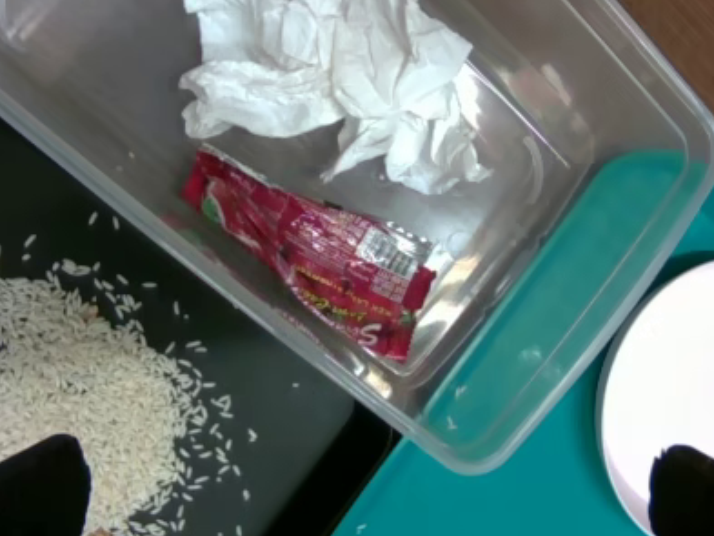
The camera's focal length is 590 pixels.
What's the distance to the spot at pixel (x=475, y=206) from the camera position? ~0.330 m
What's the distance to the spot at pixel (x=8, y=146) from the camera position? ~0.284 m
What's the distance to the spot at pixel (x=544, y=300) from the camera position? ~0.323 m
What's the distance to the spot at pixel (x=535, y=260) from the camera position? ~0.331 m
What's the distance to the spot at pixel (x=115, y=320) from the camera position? ~0.299 m
